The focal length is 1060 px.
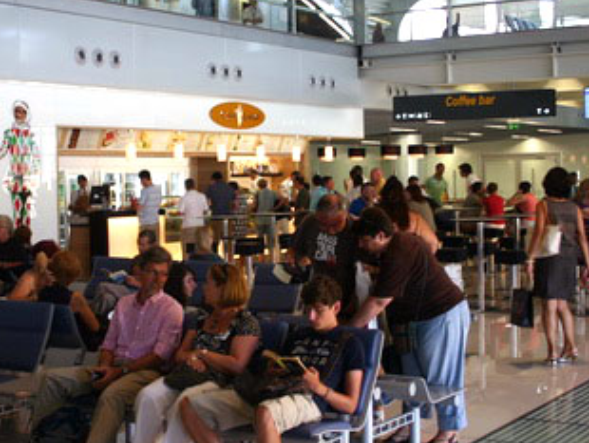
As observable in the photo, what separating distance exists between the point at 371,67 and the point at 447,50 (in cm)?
189

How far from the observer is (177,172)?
64.9 ft

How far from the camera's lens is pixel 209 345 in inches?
225

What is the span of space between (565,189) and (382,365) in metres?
3.44

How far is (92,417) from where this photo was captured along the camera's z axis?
5.89 metres

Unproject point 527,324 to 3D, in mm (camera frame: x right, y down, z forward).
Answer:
(2162, 952, 10109)

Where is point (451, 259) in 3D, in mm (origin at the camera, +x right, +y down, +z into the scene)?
(1748, 421, 12046)

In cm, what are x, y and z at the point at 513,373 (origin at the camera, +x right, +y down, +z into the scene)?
(181, 125, 897)

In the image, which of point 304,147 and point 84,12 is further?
point 304,147

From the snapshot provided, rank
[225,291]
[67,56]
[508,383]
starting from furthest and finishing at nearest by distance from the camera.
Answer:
[67,56] > [508,383] > [225,291]

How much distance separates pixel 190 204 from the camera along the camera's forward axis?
16101 mm

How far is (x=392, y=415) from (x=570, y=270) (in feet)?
9.60

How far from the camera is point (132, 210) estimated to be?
17.0 meters

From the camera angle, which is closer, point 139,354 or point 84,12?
point 139,354

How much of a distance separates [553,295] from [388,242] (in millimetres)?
3825

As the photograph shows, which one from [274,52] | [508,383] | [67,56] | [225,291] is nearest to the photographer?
[225,291]

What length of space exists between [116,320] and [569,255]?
4.70m

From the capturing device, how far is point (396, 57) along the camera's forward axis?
2099cm

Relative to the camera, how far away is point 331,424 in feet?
18.0

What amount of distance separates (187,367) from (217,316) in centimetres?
33

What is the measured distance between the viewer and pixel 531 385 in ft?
27.8

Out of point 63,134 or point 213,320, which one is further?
point 63,134

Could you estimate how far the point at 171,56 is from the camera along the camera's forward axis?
16.3 m
